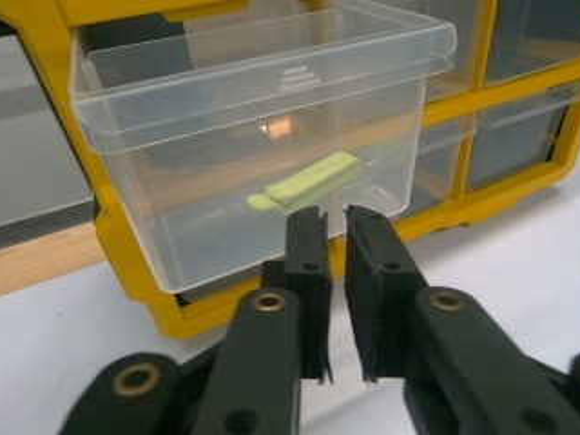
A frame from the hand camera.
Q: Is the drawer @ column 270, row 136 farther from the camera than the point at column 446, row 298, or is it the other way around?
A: drawer @ column 270, row 136
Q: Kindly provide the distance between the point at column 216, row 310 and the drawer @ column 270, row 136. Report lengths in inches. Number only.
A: 6.5
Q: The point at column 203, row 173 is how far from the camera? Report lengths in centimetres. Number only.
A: 13.3
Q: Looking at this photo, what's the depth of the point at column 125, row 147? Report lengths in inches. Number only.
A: 4.1
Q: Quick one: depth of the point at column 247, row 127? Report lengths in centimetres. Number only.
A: 13.1
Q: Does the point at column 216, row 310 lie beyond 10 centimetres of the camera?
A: Yes.
